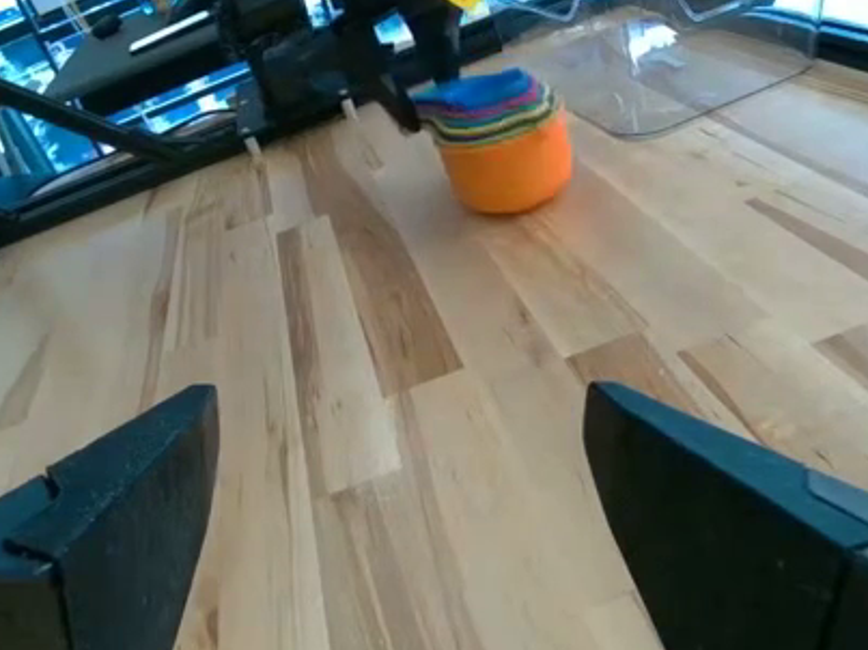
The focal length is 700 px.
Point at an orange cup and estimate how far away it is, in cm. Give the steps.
Location: (509, 175)
Endpoints: (453, 187), (570, 152)
Apparent span = √((570 - 453)² + (187 - 152)²) = 122 px
True span ≈ 7.7 cm
Depth = focal length · true span / apparent span = 700 · 7.7 / 122 = 44.2 cm
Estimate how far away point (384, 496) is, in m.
0.303
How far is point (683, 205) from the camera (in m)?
0.400
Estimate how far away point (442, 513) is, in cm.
28.5
